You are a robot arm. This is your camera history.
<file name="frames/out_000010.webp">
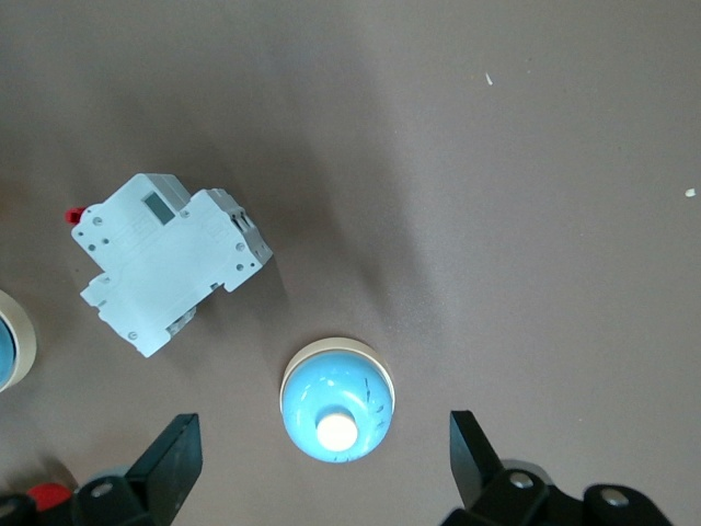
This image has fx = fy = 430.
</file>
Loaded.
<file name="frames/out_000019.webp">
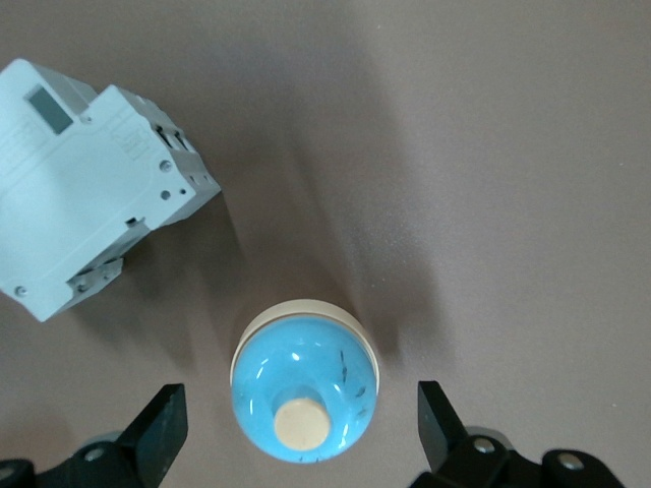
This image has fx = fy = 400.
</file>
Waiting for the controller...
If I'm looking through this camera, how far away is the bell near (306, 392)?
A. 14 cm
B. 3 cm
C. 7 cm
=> A.
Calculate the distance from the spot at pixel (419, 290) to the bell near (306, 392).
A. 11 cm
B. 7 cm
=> B.
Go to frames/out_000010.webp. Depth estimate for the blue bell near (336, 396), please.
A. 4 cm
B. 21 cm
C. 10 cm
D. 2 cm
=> B.
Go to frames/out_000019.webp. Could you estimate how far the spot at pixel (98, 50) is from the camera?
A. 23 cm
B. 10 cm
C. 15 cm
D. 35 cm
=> C.
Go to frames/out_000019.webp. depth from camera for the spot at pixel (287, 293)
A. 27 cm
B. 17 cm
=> B.
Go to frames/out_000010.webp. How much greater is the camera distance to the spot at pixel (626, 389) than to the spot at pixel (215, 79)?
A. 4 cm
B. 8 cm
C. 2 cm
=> A.
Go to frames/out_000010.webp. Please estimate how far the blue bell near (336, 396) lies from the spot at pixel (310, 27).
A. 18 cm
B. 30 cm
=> A.
